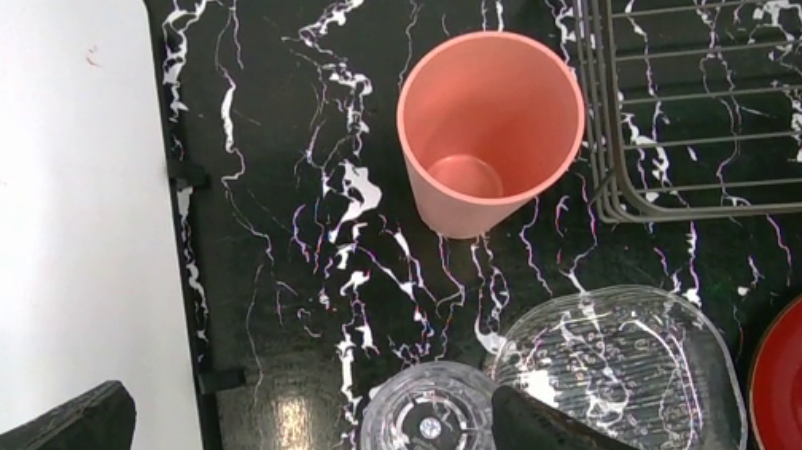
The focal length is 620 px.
### If the gripper and the salmon-pink cup were listed in the camera's left-to-right order, would the salmon-pink cup come first?
no

### Suppose the image is cut in two down the middle and only the left piece is saved. Is the red floral plate located at (788, 395) in the saved piece?
no

